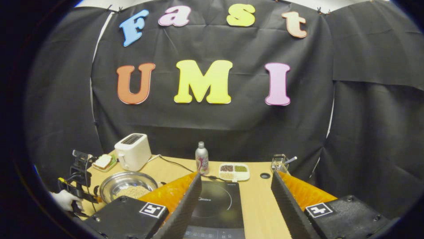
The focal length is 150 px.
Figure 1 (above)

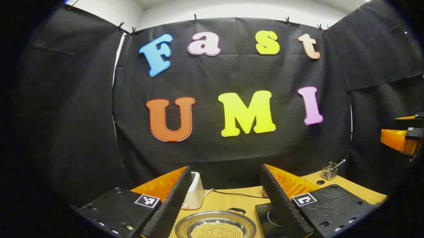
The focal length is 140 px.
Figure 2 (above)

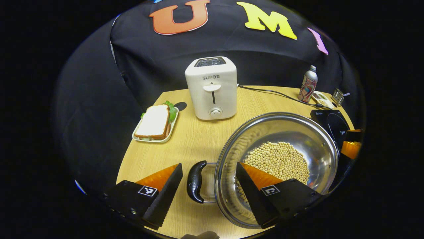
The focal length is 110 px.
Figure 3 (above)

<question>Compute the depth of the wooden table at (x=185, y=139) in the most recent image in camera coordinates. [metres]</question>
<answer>~0.254 meters</answer>
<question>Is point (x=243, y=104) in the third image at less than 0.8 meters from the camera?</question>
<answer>yes</answer>
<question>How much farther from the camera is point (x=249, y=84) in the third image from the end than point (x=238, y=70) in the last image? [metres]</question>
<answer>0.378 meters</answer>
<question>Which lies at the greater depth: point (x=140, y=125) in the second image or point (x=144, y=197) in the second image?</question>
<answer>point (x=140, y=125) in the second image</answer>
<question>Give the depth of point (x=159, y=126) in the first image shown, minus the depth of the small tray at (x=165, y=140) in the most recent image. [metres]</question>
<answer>0.696 meters</answer>
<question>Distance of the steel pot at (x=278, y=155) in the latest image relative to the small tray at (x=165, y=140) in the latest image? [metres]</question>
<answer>~0.264 meters</answer>
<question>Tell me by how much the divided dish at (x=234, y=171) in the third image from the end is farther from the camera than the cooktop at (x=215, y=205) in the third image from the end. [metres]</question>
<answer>~0.274 meters</answer>
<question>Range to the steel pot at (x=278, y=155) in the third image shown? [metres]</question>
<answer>~0.182 meters</answer>
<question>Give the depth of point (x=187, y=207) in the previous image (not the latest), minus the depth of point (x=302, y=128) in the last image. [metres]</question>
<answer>0.287 meters</answer>
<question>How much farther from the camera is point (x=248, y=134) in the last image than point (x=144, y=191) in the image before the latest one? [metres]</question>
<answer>0.108 meters</answer>
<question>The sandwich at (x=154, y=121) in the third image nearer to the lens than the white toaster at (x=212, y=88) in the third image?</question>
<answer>no</answer>
